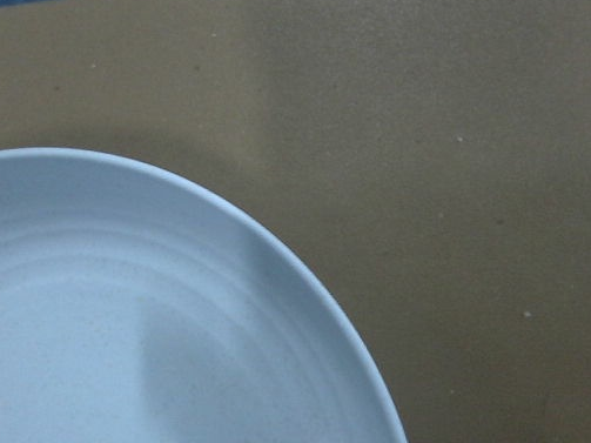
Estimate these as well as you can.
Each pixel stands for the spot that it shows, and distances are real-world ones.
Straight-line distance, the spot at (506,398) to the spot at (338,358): 5.4 cm.
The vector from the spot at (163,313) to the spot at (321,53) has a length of 10.0 cm.
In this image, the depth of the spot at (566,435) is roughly 15.8 cm.
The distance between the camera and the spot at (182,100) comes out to 18.9 cm.
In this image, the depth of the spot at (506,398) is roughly 16.2 cm.
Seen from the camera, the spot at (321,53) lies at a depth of 18.2 cm.
